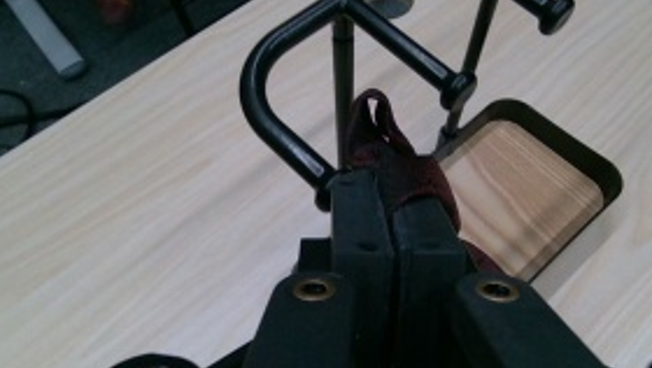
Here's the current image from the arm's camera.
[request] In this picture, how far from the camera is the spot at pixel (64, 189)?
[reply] 36.8 centimetres or so.
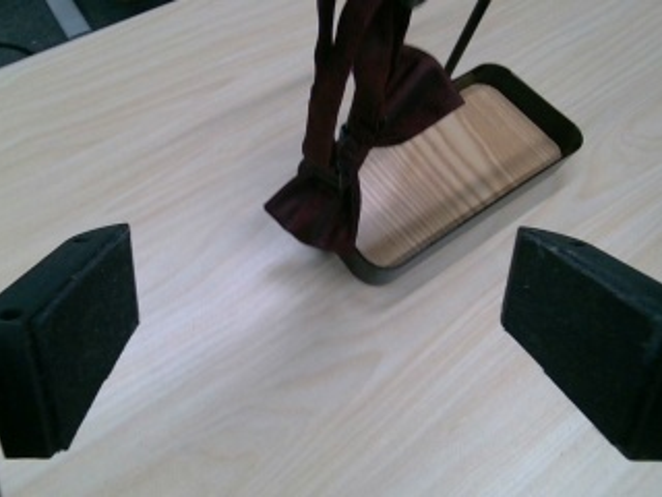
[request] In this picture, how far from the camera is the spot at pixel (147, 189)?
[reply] 31.4 centimetres or so.
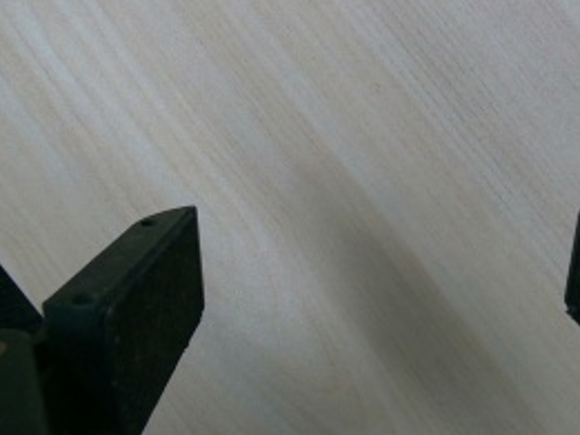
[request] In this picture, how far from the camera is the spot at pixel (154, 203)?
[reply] 16.0 centimetres or so.
